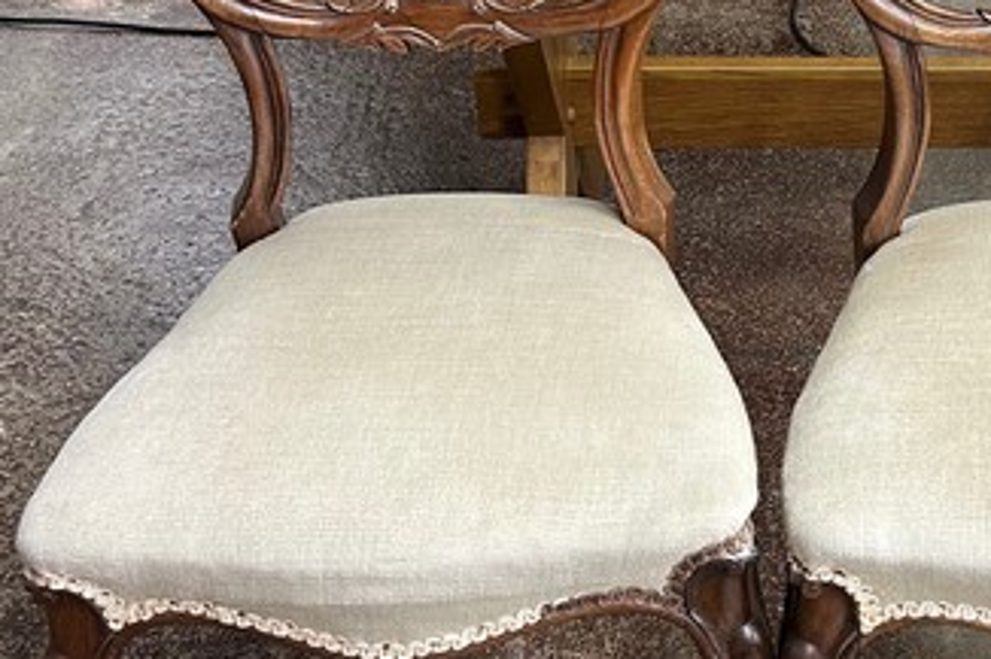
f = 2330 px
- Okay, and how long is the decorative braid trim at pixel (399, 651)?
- around 0.43 meters
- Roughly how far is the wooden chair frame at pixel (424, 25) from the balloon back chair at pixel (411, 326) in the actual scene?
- around 0.23 meters
